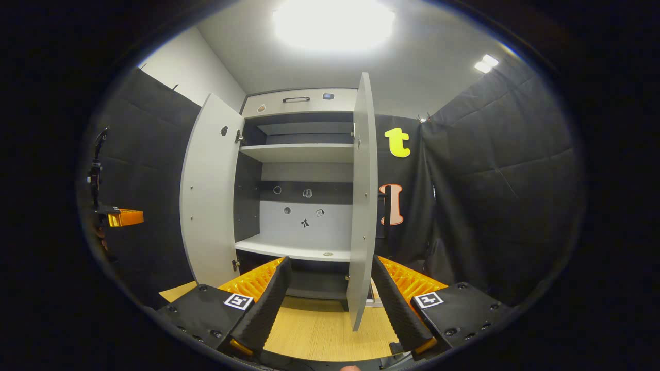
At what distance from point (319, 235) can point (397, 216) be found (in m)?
0.60

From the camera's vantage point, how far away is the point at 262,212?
0.82 metres

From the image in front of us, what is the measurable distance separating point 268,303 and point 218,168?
0.55 meters

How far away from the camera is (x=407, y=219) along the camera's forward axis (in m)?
1.09

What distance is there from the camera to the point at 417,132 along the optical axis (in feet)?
3.83

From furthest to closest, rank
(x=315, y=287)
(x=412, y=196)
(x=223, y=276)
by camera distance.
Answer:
(x=412, y=196) > (x=315, y=287) > (x=223, y=276)

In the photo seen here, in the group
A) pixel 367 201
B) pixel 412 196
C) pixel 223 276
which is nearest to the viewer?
pixel 367 201

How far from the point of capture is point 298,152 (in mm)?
645

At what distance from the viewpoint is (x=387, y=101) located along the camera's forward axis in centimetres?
120.1

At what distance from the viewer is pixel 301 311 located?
1.590ft

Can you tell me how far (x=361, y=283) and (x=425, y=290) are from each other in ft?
0.87

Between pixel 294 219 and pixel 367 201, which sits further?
pixel 294 219

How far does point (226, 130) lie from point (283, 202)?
1.630 feet

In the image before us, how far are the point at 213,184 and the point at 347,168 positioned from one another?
25.01 inches

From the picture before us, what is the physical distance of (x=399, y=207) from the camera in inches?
43.32

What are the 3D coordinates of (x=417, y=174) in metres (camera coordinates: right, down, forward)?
(0.647, -0.124, 1.122)

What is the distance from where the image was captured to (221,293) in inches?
2.41

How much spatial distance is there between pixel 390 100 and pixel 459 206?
111.8 cm

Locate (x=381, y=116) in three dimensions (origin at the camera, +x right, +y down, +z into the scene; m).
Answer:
(0.421, -0.691, 1.210)

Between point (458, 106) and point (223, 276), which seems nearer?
point (223, 276)

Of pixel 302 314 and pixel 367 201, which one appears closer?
pixel 367 201

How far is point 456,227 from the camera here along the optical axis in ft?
2.60

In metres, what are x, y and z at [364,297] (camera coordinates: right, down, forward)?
(0.069, 0.256, 0.273)
